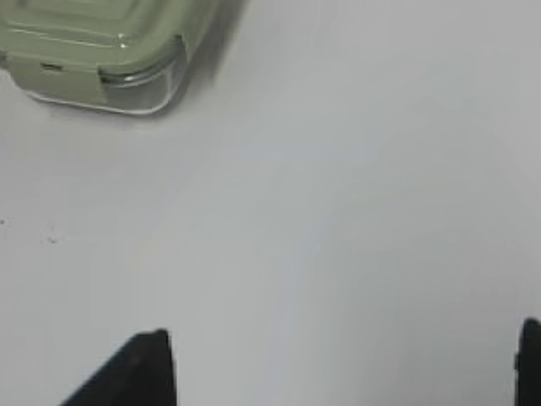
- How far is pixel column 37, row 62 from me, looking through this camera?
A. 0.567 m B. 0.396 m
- B
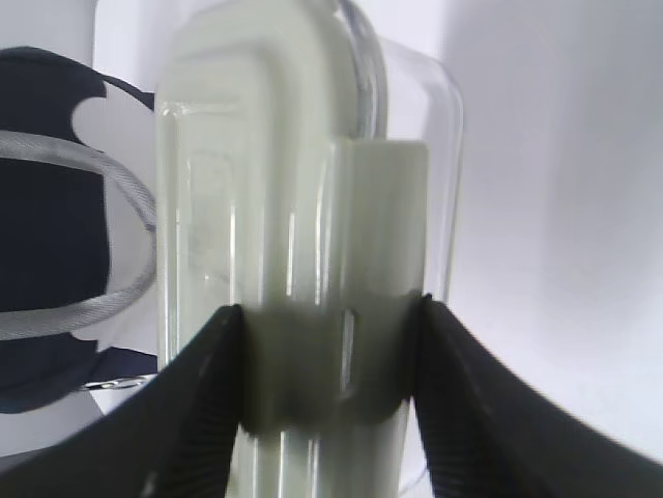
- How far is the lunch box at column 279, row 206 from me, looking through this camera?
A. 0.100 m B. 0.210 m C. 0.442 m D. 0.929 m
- A
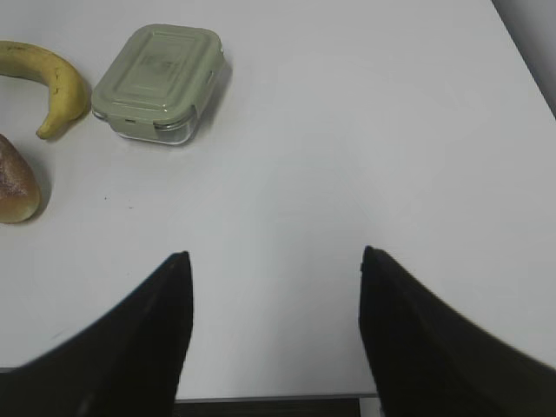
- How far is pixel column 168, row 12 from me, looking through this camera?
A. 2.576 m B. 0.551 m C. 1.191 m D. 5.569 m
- B
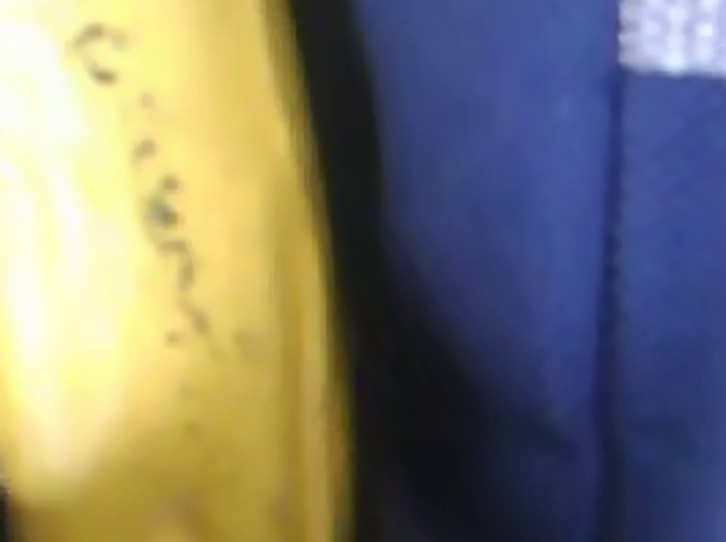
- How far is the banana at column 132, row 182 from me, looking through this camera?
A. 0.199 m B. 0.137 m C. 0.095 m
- C
